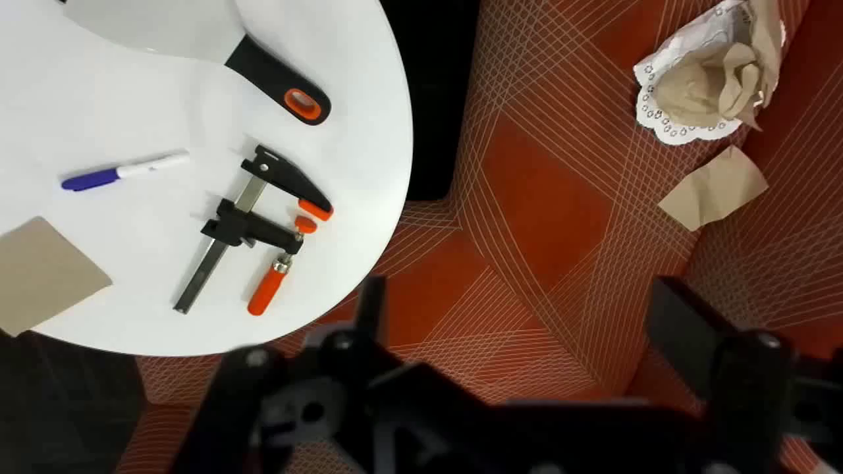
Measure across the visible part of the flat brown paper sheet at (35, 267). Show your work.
Real span ≈ 11.9 cm
Opposite edges: (14, 228), (60, 312)
Span in the image = sqrt((60 - 14)^2 + (312 - 228)^2) = 96 px
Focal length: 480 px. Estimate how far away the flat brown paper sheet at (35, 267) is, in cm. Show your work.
Depth = focal length * real span / span in the image = 480 * 11.9 / 96 = 59.5 cm
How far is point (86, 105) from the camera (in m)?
0.476
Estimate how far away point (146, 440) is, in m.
1.060
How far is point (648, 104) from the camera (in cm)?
84.6
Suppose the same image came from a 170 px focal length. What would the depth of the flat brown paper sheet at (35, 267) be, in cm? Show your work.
Depth = focal length * real span / span in the image = 170 * 11.9 / 96 = 21.1 cm
